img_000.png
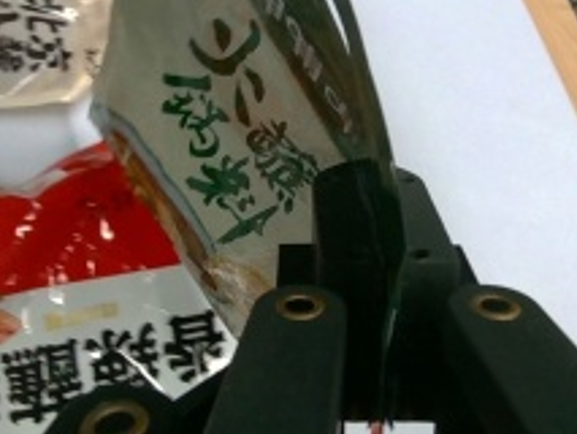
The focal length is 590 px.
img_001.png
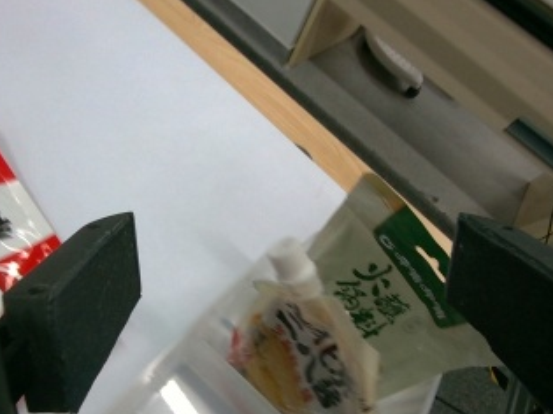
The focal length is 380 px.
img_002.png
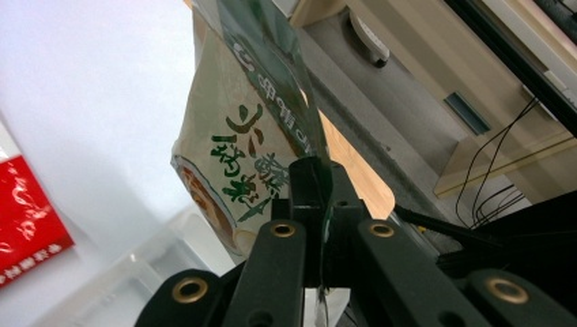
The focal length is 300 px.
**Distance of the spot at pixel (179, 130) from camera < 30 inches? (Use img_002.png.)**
yes

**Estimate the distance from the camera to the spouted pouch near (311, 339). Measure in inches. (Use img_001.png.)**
approximately 8.1 inches

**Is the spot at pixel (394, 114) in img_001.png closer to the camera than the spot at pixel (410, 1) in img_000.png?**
no

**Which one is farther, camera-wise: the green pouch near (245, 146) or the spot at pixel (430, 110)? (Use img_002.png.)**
the spot at pixel (430, 110)

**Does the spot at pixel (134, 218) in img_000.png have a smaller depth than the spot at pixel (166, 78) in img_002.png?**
yes

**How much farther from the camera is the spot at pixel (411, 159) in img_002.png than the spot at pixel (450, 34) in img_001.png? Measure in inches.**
11.7 inches

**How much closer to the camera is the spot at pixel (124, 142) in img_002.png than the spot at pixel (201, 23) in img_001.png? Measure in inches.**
10.1 inches

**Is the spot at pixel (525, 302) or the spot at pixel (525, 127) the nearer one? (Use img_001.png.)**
the spot at pixel (525, 302)

